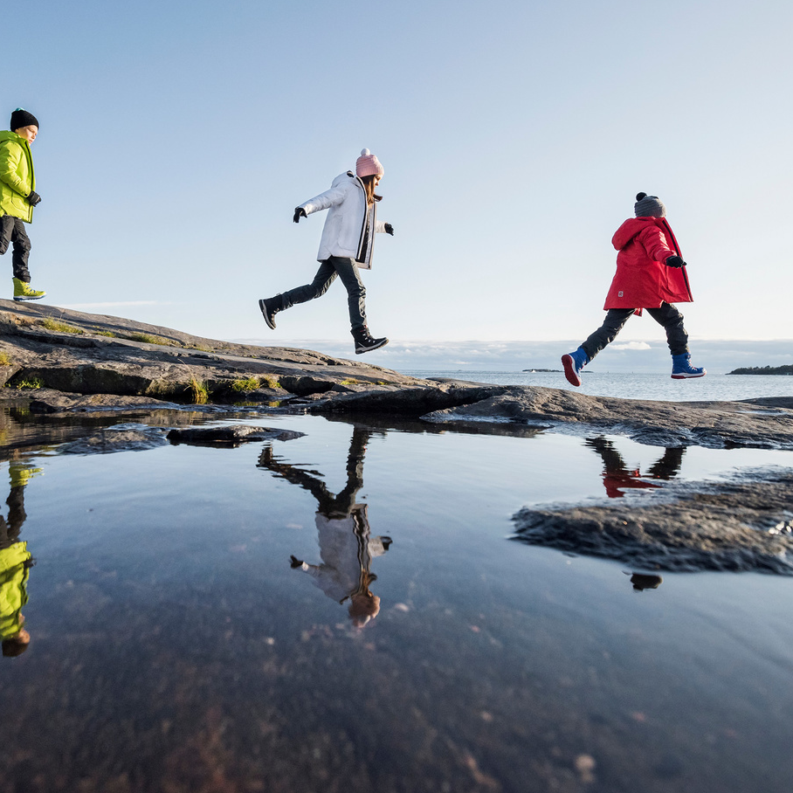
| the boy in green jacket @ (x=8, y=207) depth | 15 feet. |
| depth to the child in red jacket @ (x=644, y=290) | 12 feet. |
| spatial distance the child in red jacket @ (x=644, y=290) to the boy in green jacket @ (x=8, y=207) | 14 feet. |
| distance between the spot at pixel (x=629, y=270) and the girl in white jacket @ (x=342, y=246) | 6 feet. |
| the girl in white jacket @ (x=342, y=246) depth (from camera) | 14 feet. |
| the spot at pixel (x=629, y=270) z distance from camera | 13 feet. |
